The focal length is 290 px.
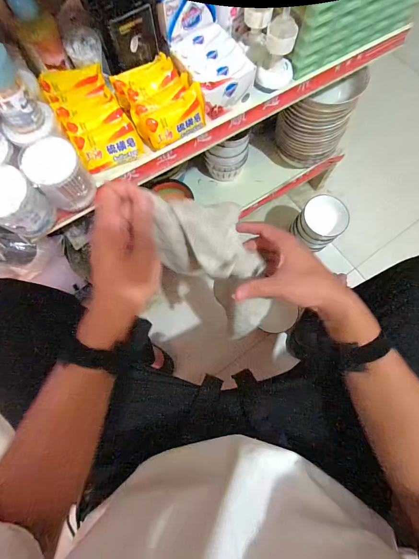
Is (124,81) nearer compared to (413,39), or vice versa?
(124,81)

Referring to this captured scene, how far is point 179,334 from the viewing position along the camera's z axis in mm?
885

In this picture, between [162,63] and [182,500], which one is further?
[162,63]

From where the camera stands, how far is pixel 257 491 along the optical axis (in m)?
0.292

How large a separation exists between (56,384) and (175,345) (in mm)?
593

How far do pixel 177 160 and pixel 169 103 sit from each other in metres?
0.086

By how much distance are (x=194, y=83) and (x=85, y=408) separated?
467mm

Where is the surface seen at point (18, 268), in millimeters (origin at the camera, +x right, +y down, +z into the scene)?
(-424, -25, 634)

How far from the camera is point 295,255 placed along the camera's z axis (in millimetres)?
361

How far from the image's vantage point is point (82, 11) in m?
0.433

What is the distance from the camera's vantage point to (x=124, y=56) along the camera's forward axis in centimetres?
43.6

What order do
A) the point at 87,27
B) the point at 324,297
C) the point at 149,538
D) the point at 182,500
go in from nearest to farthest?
the point at 149,538, the point at 182,500, the point at 324,297, the point at 87,27

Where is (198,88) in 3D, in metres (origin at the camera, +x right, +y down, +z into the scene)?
(-0.016, -0.290, 0.433)

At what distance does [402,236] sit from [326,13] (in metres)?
1.518

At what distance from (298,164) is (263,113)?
366mm

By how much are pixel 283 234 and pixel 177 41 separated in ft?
1.207

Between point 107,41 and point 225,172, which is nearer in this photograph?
point 107,41

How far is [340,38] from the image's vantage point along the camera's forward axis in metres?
0.494

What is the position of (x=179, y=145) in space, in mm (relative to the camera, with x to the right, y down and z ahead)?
(-50, -222, 472)

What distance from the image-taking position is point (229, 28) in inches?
19.70

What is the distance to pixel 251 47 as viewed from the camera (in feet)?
1.657

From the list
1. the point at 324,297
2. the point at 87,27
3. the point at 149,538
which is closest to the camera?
the point at 149,538

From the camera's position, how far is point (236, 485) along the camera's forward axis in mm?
281
